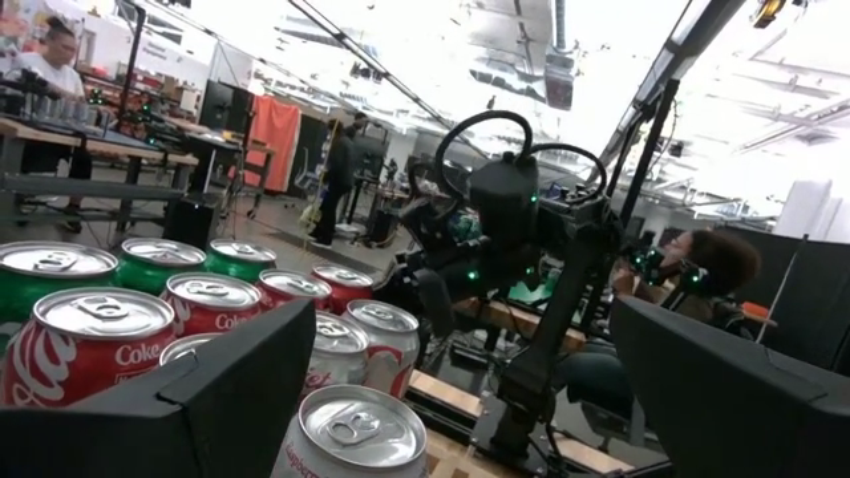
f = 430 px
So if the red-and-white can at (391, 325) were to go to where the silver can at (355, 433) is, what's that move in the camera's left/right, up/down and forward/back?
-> 0.1 inches to the left, 0.7 inches down, 5.1 inches back.
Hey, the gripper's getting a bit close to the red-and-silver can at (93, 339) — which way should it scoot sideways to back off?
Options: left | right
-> right
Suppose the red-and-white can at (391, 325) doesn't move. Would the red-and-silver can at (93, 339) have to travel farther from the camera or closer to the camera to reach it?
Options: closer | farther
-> farther
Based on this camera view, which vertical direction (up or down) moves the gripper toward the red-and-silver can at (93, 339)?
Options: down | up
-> down
